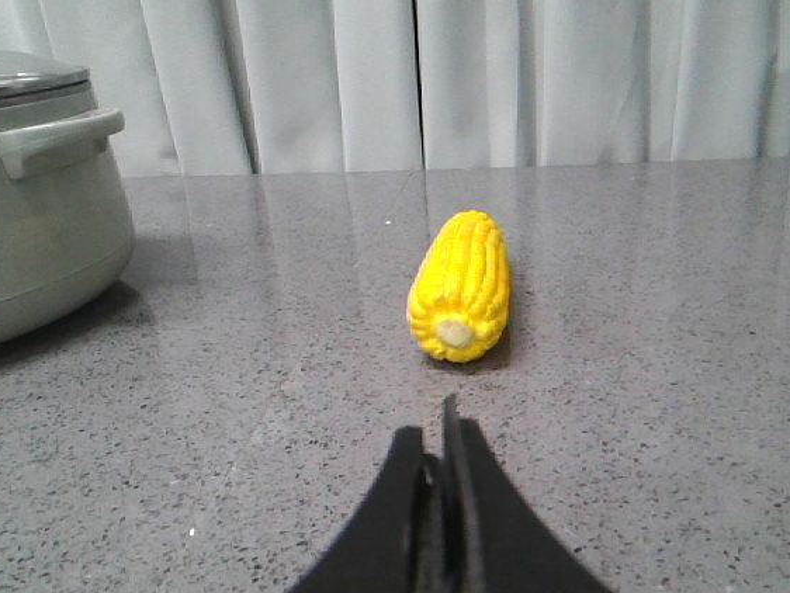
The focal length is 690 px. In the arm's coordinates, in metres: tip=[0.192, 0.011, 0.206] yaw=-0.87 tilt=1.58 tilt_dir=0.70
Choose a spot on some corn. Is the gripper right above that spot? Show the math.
Corn: at (461, 285)
Where the gripper would land: below the picture
Error right in the picture ≈ 0.009 m
Error up in the picture ≈ 0.219 m
Picture right, in the arm's axes = (cos(yaw), sin(yaw)) = (cos(-0.87), sin(-0.87)) = (0.645, -0.764)
Picture up, in the arm's axes = (-sin(yaw), cos(yaw)) = (0.764, 0.645)
Move = error right * picture right + error up * picture up = 0.009 * (0.645, -0.764) + 0.219 * (0.764, 0.645) = (0.173, 0.134) m
New position = tip + move = (0.192, 0.011) + (0.173, 0.134) = (0.365, 0.145) m
Length of the move = sqrt(0.173^2 + 0.134^2) = 0.219 m
Lined up (within 0.02 m)? 0.219 >= 0.02, so no
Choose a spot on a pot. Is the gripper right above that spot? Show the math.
Pot: at (58, 142)
Where the gripper would land: below the picture
Error right in the picture ≈ -0.190 m
Error up in the picture ≈ 0.263 m
Picture right, in the arm's axes = (cos(yaw), sin(yaw)) = (cos(-0.87), sin(-0.87)) = (0.645, -0.764)
Picture up, in the arm's axes = (-sin(yaw), cos(yaw)) = (0.764, 0.645)
Move = error right * picture right + error up * picture up = -0.190 * (0.645, -0.764) + 0.263 * (0.764, 0.645) = (0.078, 0.315) m
New position = tip + move = (0.192, 0.011) + (0.078, 0.315) = (0.270, 0.326) m
Length of the move = sqrt(0.078^2 + 0.315^2) = 0.325 m
Lined up (within 0.02 m)? 0.325 >= 0.02, so no
